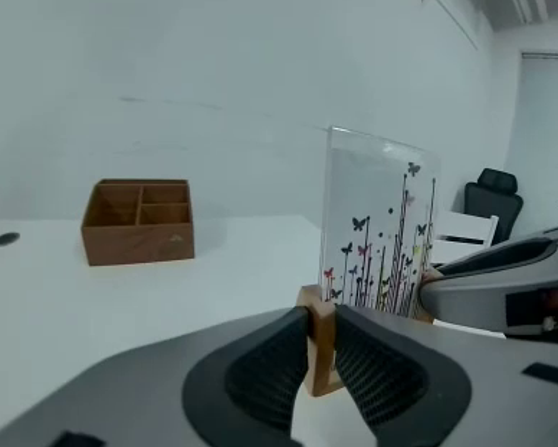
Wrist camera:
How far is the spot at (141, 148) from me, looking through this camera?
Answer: 61.8 centimetres.
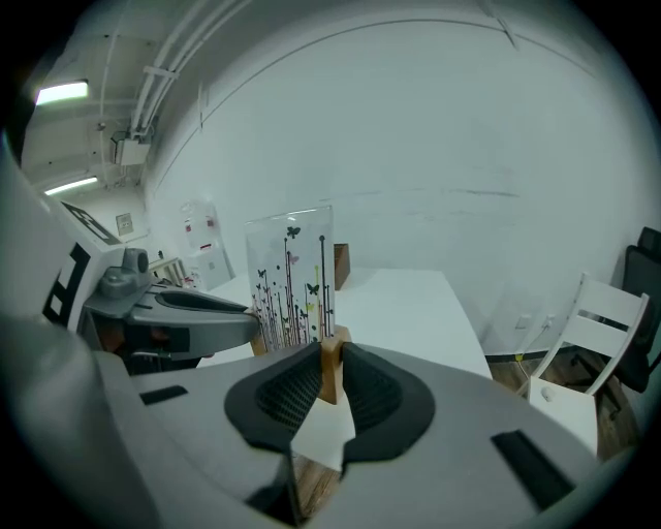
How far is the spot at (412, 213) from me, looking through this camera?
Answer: 65.2 centimetres.
